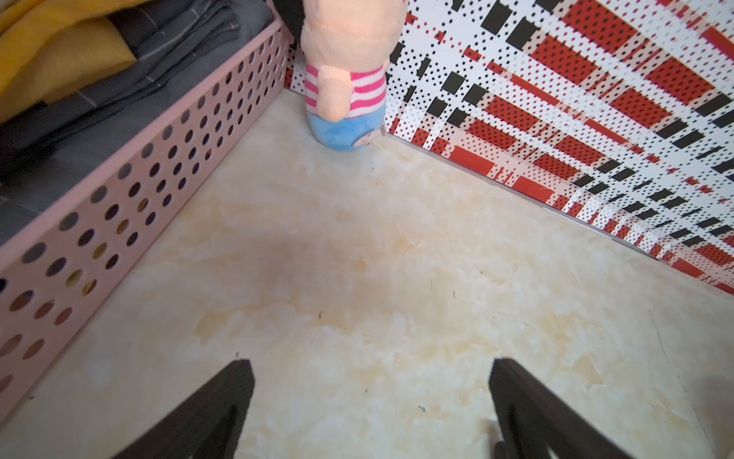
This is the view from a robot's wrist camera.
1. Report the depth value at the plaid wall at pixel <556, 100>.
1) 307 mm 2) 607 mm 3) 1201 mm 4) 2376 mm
1
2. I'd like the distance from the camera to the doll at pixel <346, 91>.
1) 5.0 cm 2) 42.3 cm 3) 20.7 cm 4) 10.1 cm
3
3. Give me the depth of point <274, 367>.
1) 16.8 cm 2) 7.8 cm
1
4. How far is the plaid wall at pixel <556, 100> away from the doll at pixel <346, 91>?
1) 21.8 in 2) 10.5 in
2
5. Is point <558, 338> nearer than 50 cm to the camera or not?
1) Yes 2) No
1
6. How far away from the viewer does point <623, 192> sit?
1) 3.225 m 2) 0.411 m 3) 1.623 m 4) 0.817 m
2
